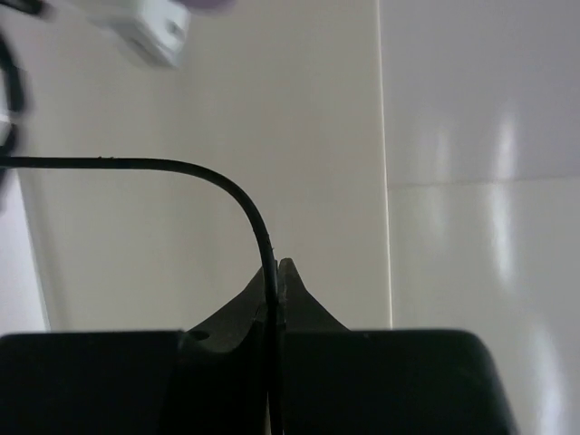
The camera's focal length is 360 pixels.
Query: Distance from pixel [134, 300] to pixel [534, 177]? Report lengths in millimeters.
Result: 632 millimeters
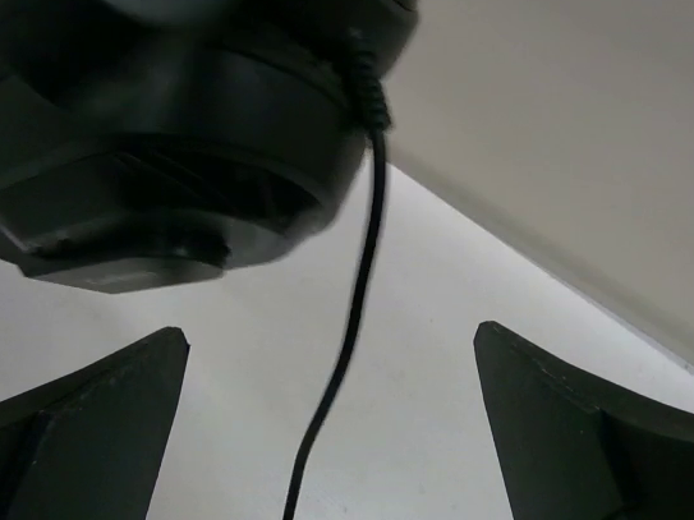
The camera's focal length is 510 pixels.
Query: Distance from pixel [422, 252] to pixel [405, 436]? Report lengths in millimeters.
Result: 198 millimeters
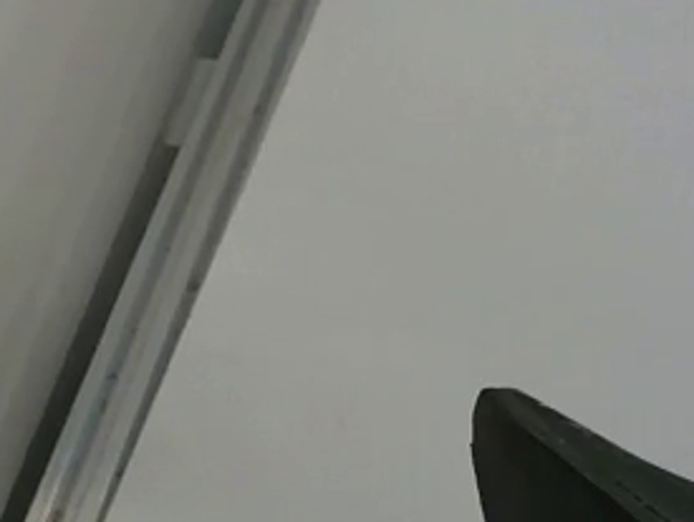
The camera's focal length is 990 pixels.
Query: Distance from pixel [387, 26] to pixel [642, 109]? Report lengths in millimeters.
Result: 149 millimeters
